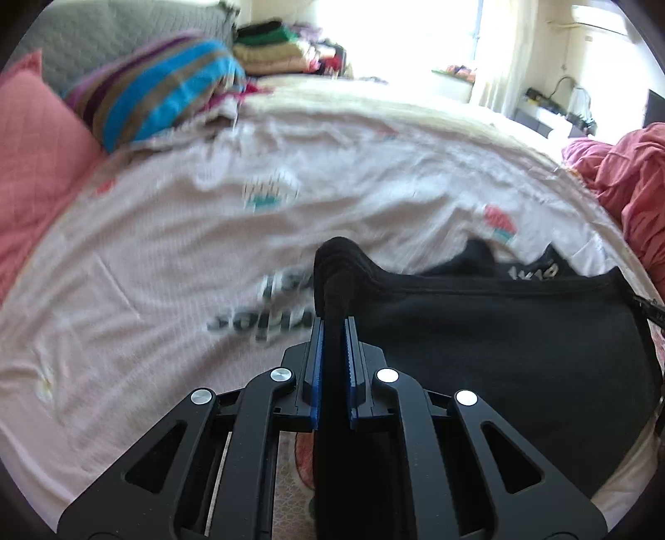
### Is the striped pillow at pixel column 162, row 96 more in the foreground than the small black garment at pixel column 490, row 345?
no

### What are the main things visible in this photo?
Bed with printed sheet, garment, pillows, folded fabrics, curtain, gripper

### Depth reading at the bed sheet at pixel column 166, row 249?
The camera is 19.4 cm from the bed sheet at pixel column 166, row 249.

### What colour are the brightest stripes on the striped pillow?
Bright blue

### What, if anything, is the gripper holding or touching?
The gripper's fingers are on either side of part of a black garment, apparently gripping or about to grip it.

